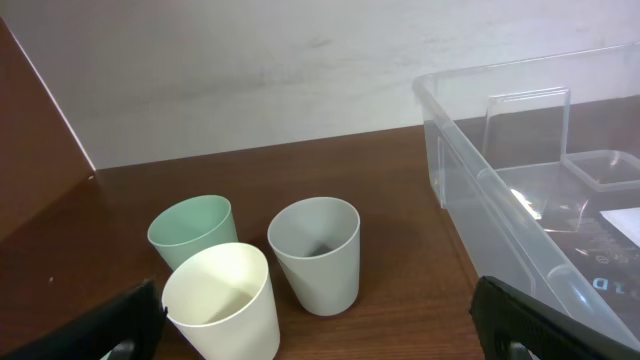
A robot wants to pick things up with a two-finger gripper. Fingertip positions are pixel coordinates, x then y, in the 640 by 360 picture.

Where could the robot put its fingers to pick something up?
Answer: [[268, 262], [370, 238]]

